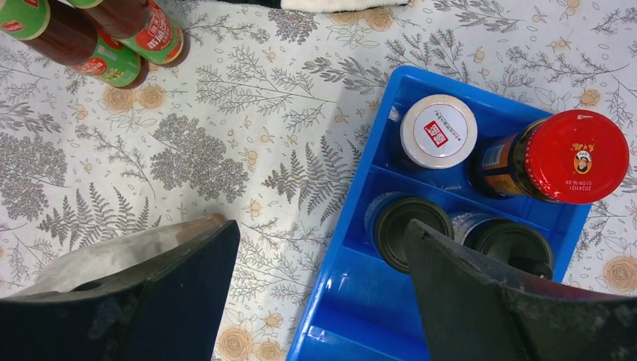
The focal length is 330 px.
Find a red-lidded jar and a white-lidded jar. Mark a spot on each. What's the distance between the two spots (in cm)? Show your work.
Red-lidded jar: at (558, 162), depth ≈ 22.1 cm
White-lidded jar: at (439, 127), depth ≈ 26.5 cm
Gap across the image ≈ 7.4 cm
Depth gap = 26.5 - 22.1 = 4.4 cm
Distance = √(gap across the image² + depth gap²) = √(7.4² + 4.4²) = 8.6 cm
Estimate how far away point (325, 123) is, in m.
0.373
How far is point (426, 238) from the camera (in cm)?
11.8
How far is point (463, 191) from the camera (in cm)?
35.5
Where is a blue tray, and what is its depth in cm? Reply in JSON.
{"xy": [359, 325], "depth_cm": 35.0}
